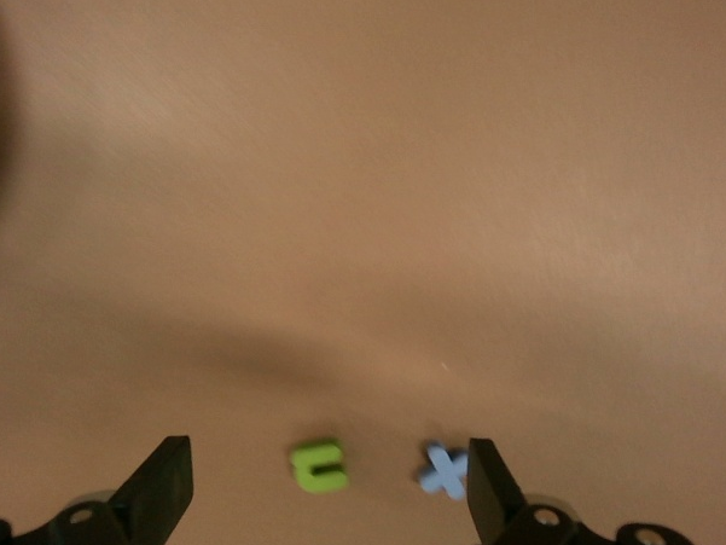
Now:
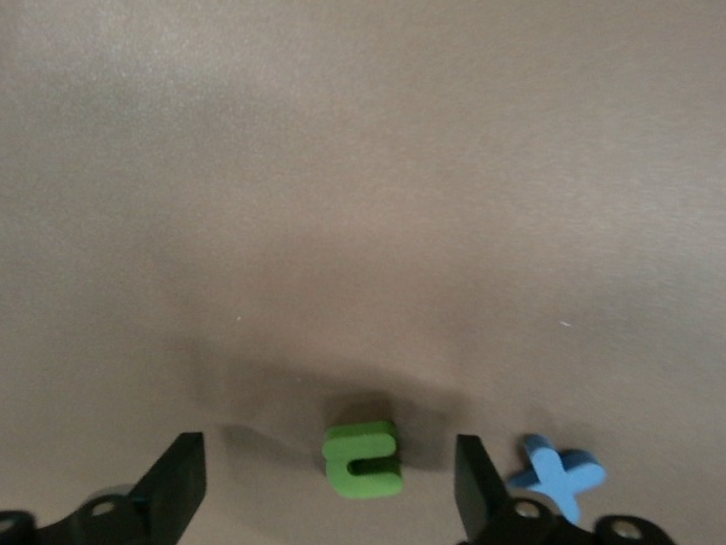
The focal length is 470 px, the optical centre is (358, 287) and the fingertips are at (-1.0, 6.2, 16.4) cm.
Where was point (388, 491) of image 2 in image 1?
[338, 486]
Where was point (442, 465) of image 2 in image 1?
[374, 465]
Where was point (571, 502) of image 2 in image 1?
[459, 483]
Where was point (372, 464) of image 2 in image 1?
[327, 467]
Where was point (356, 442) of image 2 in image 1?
[315, 453]
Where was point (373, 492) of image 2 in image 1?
[328, 487]
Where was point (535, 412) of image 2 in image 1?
[431, 424]
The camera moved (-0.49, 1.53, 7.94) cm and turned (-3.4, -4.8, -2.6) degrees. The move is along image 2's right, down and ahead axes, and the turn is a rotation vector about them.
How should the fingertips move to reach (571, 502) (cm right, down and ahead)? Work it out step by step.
Same point in image 1: (459, 483)
Lens distortion: small
With the camera's turn undone = (459, 483) rotated by (3.4, 4.8, 2.6) degrees = (490, 460)
Parallax in x = 490 - 571 = -81 px
Pixels from centre = 490 - 358 = 132 px
Depth = (focal length * move right - pixels from centre * move ahead) / parallax = (470 * (-0.49) - 132 * 7.94) / (-81) = (-230.3 - 1048.08) / (-81) = -1278.38 / (-81) = 15.8 cm
Right of the camera = (x - centre x) * depth / focal length = (571 - 358) * 15.8 / 470 = 7.2 cm
Down from the camera = (y - centre y) * depth / focal length = (502 - 287) * 15.8 / 470 = 7.2 cm
Offset = (right, down, depth) - fingertips = (7.2, 7.2, 15.8) - (-1.0, 6.2, 16.4) = (8.2, 1.0, -0.6) cm
Between the fingers? no
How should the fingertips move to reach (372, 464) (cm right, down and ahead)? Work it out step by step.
Same point in image 1: (327, 467)
Lens distortion: small
With the camera's turn undone = (327, 467) rotated by (3.4, 4.8, 2.6) degrees = (359, 435)
Parallax in y = 435 - 464 = -29 px
Pixels from centre = 435 - 287 = 148 px
Depth = (focal length * move down - pixels from centre * move ahead) / parallax = (470 * 1.53 - 148 * 7.94) / (-29) = (719.1 - 1175.12) / (-29) = -456.02 / (-29) = 15.7 cm
Right of the camera = (x - centre x) * depth / focal length = (372 - 358) * 15.7 / 470 = 0.5 cm
Down from the camera = (y - centre y) * depth / focal length = (464 - 287) * 15.7 / 470 = 5.9 cm
Offset = (right, down, depth) - fingertips = (0.5, 5.9, 15.7) - (-1.0, 6.2, 16.4) = (1.5, -0.3, -0.7) cm
Between the fingers? yes
